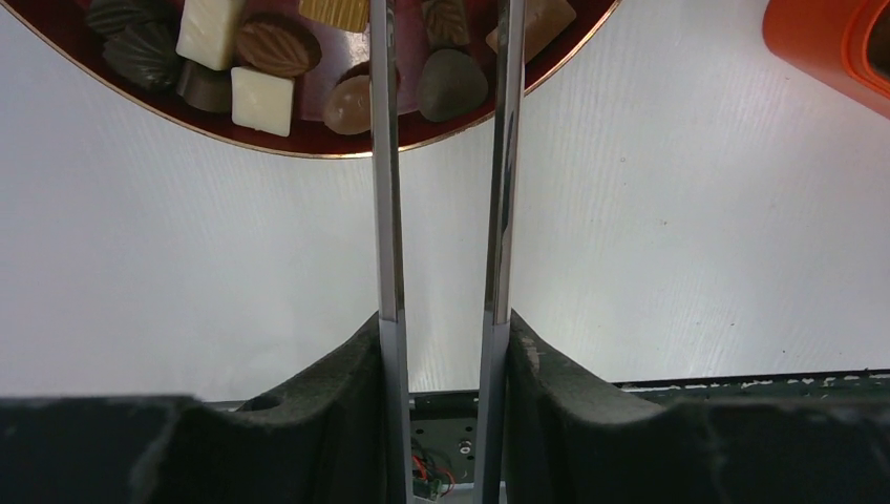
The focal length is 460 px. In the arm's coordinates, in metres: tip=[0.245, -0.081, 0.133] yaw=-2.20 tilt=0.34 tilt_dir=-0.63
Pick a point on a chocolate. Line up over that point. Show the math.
Chocolate: pixel (279, 47)
Going straight down, the gripper lands at: (446, 172)
Error right in the image ~ -0.074 m
Error up in the image ~ 0.067 m
Image right, in the arm's axes = (cos(yaw), sin(yaw)) = (cos(-2.20), sin(-2.20)) = (-0.589, -0.808)
Image up, in the arm's axes = (-sin(yaw), cos(yaw)) = (0.808, -0.589)
Move = error right * image right + error up * image up = -0.074 * (-0.589, -0.808) + 0.067 * (0.808, -0.589) = (0.098, 0.020) m
Goal = tip + move = (0.245, -0.081) + (0.098, 0.020) = (0.343, -0.061) m
Distance to move = sqrt(0.098**2 + 0.020**2) = 0.100 m
Lined up to begin with (within 0.02 m)? 0.100 >= 0.02, so no
